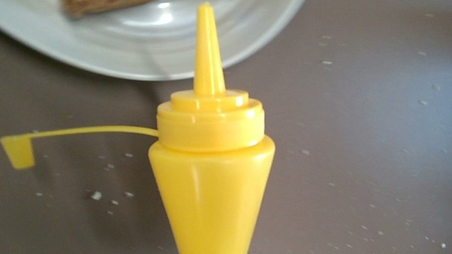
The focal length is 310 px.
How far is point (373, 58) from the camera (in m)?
0.238
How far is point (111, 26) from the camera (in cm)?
15.4
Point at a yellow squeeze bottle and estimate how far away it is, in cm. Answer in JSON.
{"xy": [211, 155], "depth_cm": 10.3}
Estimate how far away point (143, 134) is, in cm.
18.7
